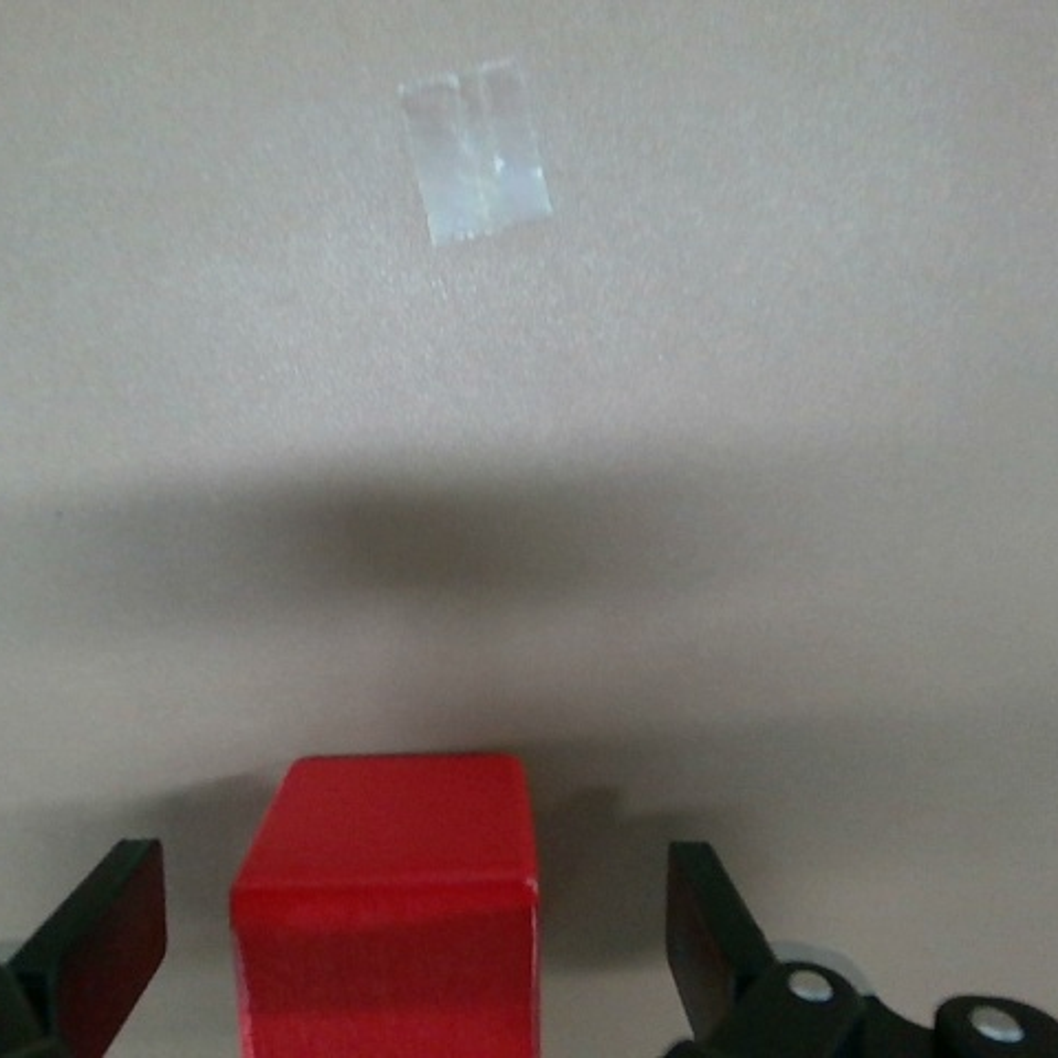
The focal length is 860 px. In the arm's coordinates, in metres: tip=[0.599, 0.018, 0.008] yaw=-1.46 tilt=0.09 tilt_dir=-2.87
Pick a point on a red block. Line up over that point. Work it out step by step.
Red block: at (389, 904)
Spot straight below the gripper: (418, 861)
Gap right in the picture ≈ -0.003 m
Gap up in the picture ≈ 0.010 m, after correcting for the viewing angle (in raw pixels, the point is below the landing spot)
Picture right, in the arm's axes = (cos(yaw), sin(yaw)) = (cos(-1.46), sin(-1.46)) = (0.111, -0.994)
Picture up, in the arm's axes = (-sin(yaw), cos(yaw)) = (0.994, 0.111)
Move = gap right * picture right + gap up * picture up = -0.003 * (0.111, -0.994) + 0.010 * (0.994, 0.111) = (0.010, 0.004) m
Goal = tip + move = (0.599, 0.018) + (0.010, 0.004) = (0.609, 0.022) m
Length of the move = sqrt(0.010^2 + 0.004^2) = 0.011 m
Lined up already (within 0.02 m)? 0.011 < 0.02, so yes
